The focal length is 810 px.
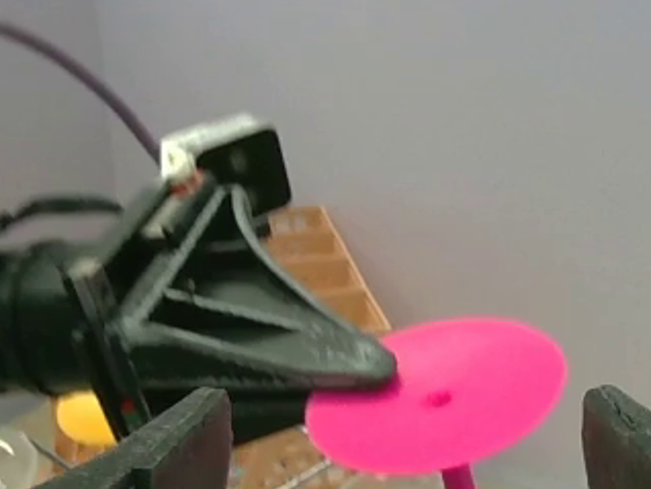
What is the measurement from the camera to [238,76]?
97.9 cm

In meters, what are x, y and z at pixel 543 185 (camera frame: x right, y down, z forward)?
(0.218, -0.059, 0.793)

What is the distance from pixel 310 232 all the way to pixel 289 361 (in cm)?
63.9

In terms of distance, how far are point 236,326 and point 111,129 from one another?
36.19 inches

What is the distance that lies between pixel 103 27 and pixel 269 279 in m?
0.88

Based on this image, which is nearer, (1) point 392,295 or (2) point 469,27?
(2) point 469,27

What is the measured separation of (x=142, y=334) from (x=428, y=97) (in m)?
0.64

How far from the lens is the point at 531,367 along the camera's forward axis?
219 mm

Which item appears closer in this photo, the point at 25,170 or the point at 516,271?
the point at 516,271

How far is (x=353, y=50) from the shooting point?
87.6cm

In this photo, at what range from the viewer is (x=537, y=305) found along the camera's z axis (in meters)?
0.83

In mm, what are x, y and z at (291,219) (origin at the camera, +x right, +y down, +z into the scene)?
(-38, -27, 959)

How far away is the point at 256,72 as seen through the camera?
962 millimetres

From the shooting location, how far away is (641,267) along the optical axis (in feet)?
2.48

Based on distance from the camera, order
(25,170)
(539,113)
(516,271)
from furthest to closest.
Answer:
(25,170), (516,271), (539,113)

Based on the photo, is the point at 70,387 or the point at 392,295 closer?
the point at 70,387

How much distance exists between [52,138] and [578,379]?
27.95 inches

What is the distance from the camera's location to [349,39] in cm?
87.6

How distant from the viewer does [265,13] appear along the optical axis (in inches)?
36.57

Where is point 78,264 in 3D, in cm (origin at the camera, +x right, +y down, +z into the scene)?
(-7.8, 0.7, 26.7)

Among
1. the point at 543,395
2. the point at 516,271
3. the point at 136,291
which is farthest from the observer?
the point at 516,271

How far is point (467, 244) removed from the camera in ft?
2.84

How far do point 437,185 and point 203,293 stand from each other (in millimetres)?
606
